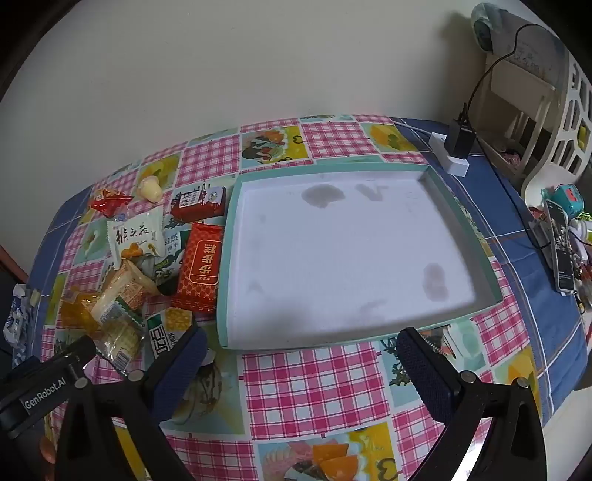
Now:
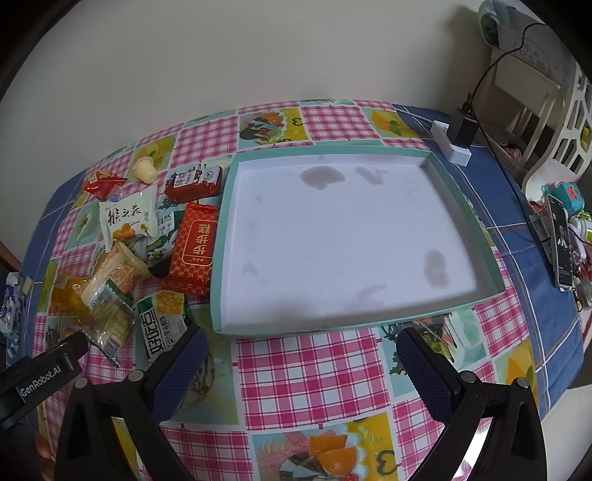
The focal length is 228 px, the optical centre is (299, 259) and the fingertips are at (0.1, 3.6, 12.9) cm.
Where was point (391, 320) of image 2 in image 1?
[391, 334]
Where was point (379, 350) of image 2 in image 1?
[378, 363]
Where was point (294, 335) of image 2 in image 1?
[297, 350]
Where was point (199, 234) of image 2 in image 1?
[205, 254]
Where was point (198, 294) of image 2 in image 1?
[205, 312]
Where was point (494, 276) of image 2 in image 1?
[493, 286]
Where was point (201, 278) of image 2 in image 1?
[208, 296]
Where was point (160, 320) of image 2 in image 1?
[169, 336]
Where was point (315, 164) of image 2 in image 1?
[316, 183]
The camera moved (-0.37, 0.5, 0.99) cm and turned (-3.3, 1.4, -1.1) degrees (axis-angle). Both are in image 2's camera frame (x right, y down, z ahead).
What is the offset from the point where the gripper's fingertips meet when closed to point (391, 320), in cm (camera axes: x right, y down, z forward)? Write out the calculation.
Match in image 1: (391, 334)
Lens distortion: too large to triangulate
Estimated depth ≈ 17.0 cm
Right of the camera ≈ 7.5 cm
Down from the camera ≈ 5.0 cm
Offset = (right, down, depth) − fingertips = (7.5, 5.0, 17.0) − (0.1, 3.6, 12.9) = (7.4, 1.4, 4.1) cm
If I closed now, would that point be between the fingertips? no
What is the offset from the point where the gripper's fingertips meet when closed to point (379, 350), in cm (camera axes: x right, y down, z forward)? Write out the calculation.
Match in image 1: (378, 363)
Lens distortion: too large to triangulate
Estimated depth ≈ 18.1 cm
Right of the camera ≈ 7.0 cm
Down from the camera ≈ 8.0 cm
Offset = (right, down, depth) − fingertips = (7.0, 8.0, 18.1) − (0.1, 3.6, 12.9) = (6.9, 4.4, 5.2) cm
If I closed now, would that point be between the fingertips? no
